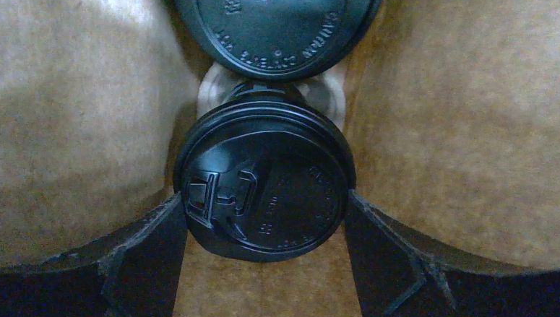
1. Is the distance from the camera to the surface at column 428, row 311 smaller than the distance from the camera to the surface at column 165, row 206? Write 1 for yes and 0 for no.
1
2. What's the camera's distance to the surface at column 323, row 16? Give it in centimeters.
13.6 centimeters.
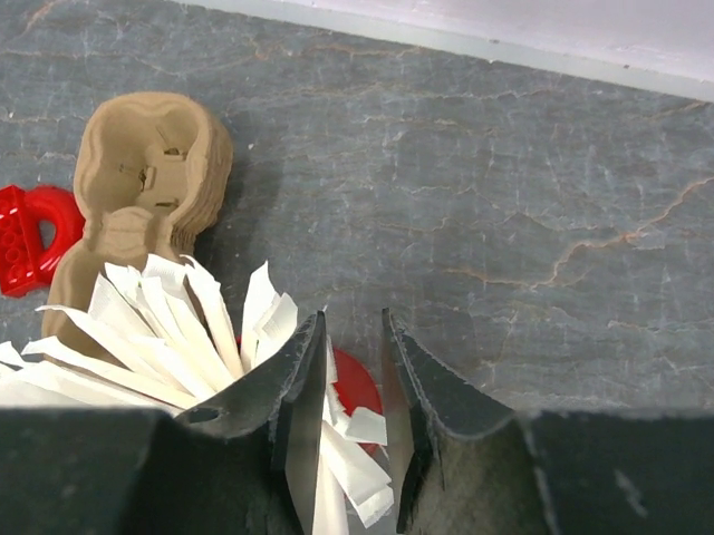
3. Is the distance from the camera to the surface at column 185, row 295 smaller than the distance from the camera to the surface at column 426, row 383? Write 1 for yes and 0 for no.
0
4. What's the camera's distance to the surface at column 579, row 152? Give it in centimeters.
37.4 centimeters.
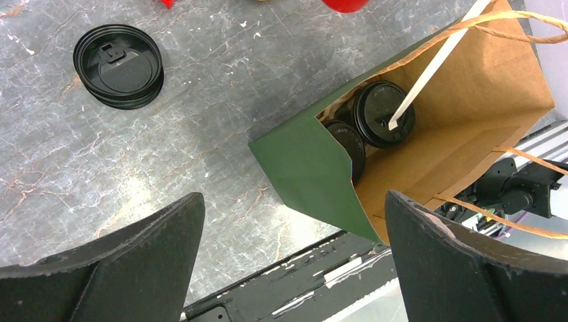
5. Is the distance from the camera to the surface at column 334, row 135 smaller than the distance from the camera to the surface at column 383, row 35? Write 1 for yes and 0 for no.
1
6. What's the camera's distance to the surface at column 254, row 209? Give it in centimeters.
46.5 centimeters.
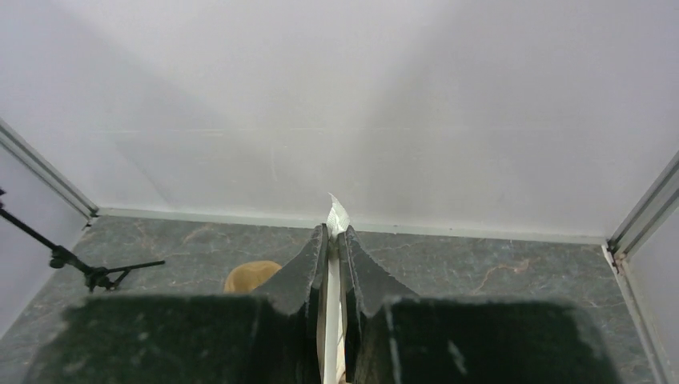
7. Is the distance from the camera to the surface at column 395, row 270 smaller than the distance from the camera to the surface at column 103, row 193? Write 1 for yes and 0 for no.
1
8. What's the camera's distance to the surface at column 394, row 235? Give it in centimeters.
68.5 centimeters.
